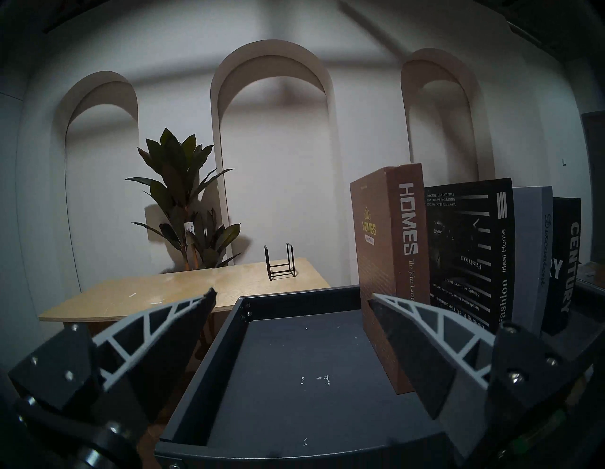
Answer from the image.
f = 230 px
less depth (point [180, 161] vs point [471, 100]): Point [180, 161].
depth at point [228, 122]: 1.56 meters.
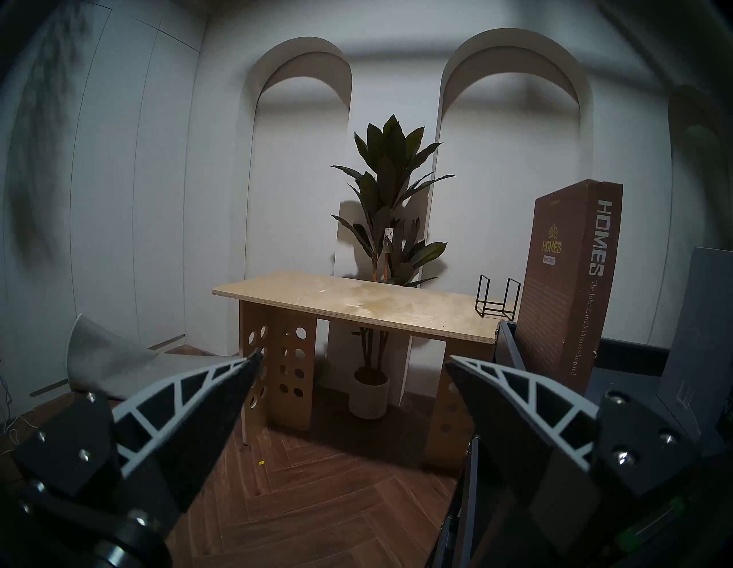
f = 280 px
depth at point [302, 448]: 1.23 meters.
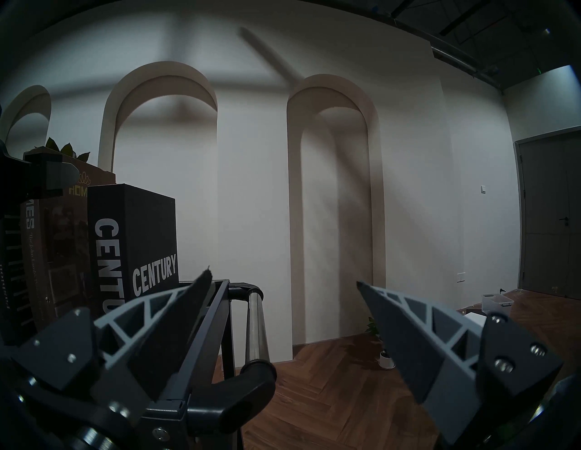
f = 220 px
depth at point [350, 181]: 1.89 meters.
